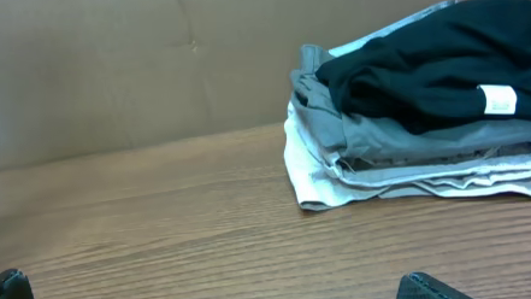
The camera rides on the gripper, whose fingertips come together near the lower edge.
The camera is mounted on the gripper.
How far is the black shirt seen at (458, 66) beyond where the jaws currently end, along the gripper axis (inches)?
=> 12
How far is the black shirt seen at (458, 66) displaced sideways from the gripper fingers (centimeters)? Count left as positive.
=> -24
